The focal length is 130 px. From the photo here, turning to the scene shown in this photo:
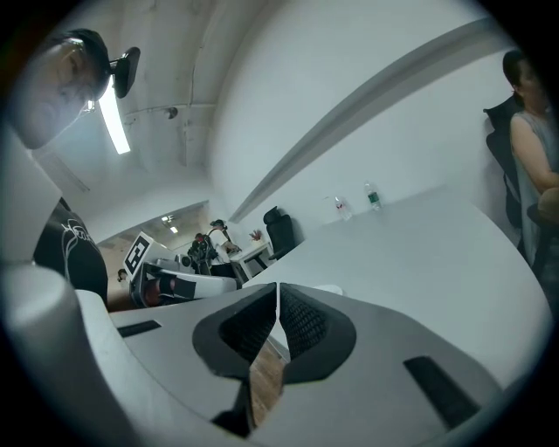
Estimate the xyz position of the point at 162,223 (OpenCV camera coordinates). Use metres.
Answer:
(-4.434, 0.081, 4.068)

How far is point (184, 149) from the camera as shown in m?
2.118

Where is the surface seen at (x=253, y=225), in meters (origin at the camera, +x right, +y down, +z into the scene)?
(-0.453, 0.068, 2.281)

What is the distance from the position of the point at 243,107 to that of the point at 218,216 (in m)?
2.125

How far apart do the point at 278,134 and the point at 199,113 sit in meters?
1.638

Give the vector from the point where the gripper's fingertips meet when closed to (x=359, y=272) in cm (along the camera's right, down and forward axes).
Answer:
(23.8, 9.5, 22.9)

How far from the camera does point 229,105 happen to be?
1345 mm

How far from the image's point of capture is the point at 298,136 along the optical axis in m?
0.914

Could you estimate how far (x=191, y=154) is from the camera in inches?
91.08

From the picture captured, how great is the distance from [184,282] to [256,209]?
1942 millimetres

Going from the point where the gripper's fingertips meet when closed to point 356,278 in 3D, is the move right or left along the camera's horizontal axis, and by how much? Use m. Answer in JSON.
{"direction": "right", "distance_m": 0.221}

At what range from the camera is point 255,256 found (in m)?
1.674

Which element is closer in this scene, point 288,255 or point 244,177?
point 288,255

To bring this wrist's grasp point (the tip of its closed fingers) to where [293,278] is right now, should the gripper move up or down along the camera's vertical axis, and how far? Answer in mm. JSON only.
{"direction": "down", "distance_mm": 181}

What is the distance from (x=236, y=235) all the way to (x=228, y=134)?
80.93 inches

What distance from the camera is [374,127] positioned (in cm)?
63.8

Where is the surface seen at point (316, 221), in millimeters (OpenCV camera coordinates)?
(367, -5, 1286)

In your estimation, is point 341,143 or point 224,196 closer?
point 341,143

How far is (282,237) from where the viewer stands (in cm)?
155.1

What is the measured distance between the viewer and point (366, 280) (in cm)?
29.0

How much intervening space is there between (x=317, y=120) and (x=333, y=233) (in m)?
0.777

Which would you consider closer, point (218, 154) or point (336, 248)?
point (336, 248)

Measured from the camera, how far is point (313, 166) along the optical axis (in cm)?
109.0

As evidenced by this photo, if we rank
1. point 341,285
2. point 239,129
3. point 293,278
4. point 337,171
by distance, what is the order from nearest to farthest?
point 341,285 → point 293,278 → point 337,171 → point 239,129

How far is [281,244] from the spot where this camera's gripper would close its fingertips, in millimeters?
1506

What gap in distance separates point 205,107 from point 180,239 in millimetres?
4627

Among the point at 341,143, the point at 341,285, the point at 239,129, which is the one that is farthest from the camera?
the point at 239,129
